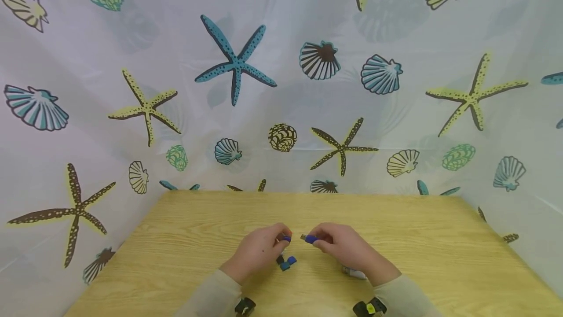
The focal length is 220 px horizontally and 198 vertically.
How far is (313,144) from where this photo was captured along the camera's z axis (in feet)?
2.089

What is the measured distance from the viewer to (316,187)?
734mm

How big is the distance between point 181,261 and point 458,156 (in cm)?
80.9

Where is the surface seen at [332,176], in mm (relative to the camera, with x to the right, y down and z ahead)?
(166, 66, 706)

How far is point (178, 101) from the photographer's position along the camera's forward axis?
0.597m

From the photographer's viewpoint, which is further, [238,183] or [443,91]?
[238,183]

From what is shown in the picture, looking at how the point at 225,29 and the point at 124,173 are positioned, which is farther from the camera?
the point at 124,173

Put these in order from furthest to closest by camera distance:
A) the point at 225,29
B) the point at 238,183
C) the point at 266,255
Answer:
1. the point at 238,183
2. the point at 225,29
3. the point at 266,255

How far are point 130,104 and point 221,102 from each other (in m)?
0.217

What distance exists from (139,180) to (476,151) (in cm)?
97.3

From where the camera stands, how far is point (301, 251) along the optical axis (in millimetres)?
548

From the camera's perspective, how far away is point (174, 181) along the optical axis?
759 millimetres

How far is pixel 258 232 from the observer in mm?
451

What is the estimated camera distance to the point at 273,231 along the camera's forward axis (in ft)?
1.472

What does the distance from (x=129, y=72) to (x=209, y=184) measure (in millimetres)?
416

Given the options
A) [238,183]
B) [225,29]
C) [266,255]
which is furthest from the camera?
[238,183]

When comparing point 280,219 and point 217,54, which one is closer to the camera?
point 217,54

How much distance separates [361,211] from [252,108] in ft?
1.517

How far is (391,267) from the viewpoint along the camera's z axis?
1.315ft

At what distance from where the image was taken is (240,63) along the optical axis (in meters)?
0.524

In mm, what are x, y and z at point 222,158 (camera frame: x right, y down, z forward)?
(-178, 1, 678)

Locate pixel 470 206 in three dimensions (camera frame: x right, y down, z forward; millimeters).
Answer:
(587, 165, 680)

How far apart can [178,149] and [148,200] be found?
19.7 cm
